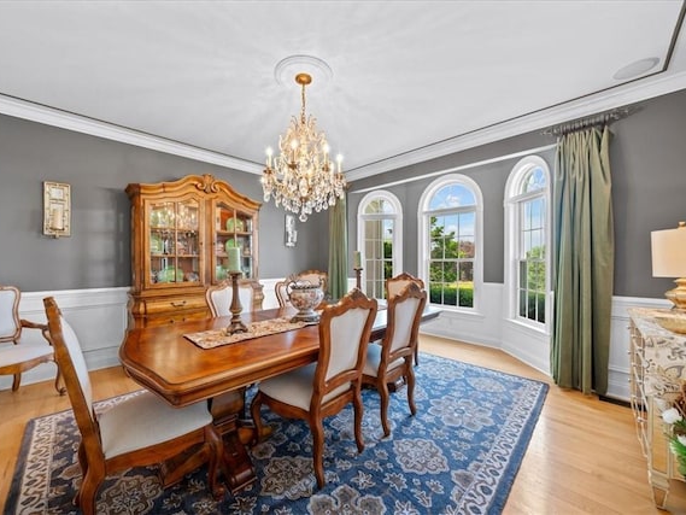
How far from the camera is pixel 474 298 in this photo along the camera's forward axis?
4.16m

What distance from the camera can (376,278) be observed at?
510 cm

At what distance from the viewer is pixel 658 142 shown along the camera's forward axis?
2.59m

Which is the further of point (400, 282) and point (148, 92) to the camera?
point (400, 282)

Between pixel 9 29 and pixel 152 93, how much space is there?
2.87ft

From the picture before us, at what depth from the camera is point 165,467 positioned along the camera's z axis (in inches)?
61.6

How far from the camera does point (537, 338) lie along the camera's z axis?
335 cm

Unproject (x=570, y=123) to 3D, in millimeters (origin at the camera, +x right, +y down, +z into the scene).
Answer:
(2119, -1253, 2952)

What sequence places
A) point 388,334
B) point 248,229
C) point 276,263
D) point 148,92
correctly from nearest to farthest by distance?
point 388,334
point 148,92
point 248,229
point 276,263

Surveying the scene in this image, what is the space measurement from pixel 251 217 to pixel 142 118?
1.59 m

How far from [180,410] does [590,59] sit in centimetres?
347

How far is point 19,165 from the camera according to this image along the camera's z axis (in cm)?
271

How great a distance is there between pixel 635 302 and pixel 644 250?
44cm

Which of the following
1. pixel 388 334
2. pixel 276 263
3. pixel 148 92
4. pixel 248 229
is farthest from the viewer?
pixel 276 263

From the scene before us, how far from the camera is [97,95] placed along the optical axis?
2.55 metres

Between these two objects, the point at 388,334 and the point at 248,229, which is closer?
the point at 388,334

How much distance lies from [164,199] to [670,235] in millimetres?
4282

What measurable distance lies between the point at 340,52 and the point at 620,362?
3.40m

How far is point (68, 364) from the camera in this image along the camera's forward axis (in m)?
1.12

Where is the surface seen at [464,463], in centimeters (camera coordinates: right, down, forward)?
(70, 120, 181)

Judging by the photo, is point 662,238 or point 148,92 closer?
point 662,238

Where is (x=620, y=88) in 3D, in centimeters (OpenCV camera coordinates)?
(231, -141, 266)

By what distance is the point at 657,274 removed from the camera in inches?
84.1
